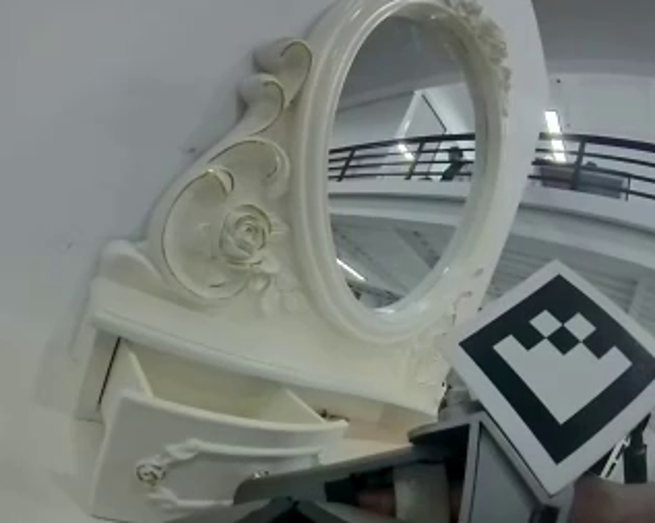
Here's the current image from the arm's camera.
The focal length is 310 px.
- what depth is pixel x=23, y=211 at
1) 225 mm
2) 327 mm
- 1
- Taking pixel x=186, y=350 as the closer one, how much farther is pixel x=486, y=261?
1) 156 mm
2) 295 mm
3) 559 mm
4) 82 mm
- 3
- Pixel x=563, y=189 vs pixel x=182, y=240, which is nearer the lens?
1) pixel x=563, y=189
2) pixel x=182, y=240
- 2
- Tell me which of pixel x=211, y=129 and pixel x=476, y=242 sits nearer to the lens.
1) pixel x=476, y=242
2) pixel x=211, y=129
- 2
